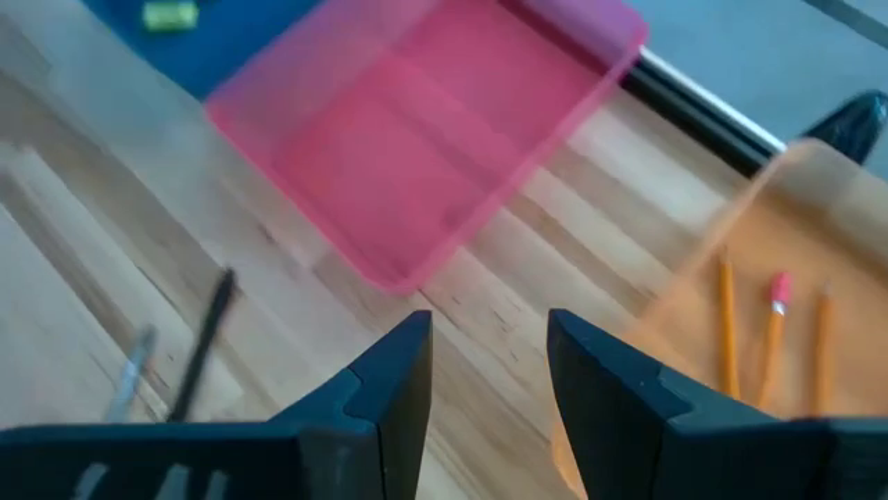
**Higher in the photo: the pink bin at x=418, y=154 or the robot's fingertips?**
The pink bin at x=418, y=154

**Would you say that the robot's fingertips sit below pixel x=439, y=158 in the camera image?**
Yes

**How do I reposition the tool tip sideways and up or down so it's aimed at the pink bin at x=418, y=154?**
Left by 3.9 cm, then up by 0.2 cm

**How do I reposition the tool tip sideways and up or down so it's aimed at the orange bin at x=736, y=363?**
Right by 17.9 cm, then down by 12.0 cm

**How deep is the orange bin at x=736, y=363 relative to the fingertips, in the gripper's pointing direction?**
Around 16.0 cm

